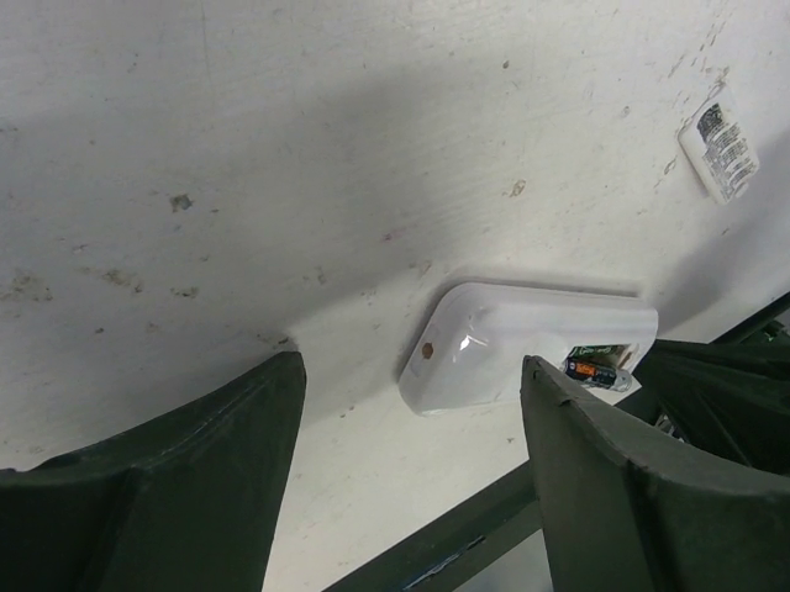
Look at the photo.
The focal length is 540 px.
how far the battery from gripper fingers
Tell me briefly. Answer: roughly 102mm
What's the approach-axis offset to the remote from the fingertips? Tell me briefly. Answer: That'd be 20mm.
How far do the fingertips need to slide left or right to match up with the remote? Tell me briefly. Answer: About 29mm to the right.
